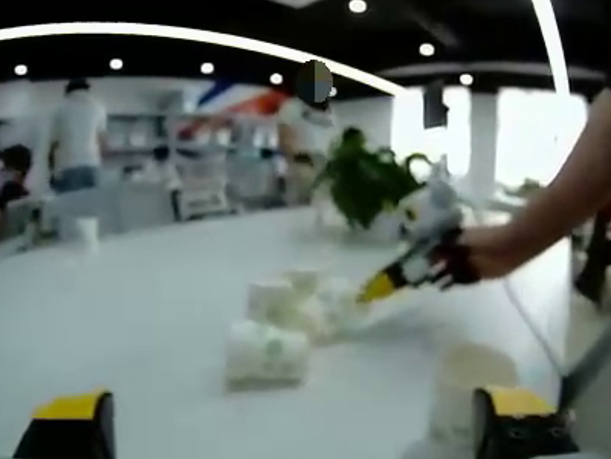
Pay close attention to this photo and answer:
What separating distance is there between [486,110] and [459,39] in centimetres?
173.5

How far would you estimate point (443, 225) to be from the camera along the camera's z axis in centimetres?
40.8

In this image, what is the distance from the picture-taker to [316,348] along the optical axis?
1.324 feet

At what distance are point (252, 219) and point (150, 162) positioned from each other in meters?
4.23

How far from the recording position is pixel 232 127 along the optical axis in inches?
226.63

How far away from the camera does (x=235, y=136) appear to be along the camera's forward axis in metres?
5.59

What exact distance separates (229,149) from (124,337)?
5.46 m

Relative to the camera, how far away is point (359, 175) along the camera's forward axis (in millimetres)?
859

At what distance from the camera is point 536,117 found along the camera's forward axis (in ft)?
13.80

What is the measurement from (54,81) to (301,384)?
5421 millimetres

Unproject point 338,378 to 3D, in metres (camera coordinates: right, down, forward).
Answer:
(0.039, 0.167, 0.339)

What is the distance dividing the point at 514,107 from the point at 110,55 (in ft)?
21.77

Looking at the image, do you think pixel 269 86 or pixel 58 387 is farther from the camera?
pixel 269 86

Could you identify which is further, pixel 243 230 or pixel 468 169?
pixel 468 169

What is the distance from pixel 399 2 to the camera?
2.93 metres

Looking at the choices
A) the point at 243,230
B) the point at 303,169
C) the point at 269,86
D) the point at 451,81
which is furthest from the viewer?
the point at 269,86

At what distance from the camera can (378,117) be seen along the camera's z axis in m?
6.46

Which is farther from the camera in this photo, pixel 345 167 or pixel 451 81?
pixel 451 81

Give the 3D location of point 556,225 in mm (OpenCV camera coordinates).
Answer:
(329, -13, 334)

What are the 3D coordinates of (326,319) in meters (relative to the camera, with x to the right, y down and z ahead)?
(0.027, 0.114, 0.406)

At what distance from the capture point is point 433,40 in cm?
383.3

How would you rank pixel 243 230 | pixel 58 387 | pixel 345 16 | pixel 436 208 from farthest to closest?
pixel 345 16 > pixel 243 230 > pixel 436 208 > pixel 58 387

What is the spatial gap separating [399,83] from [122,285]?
6474mm
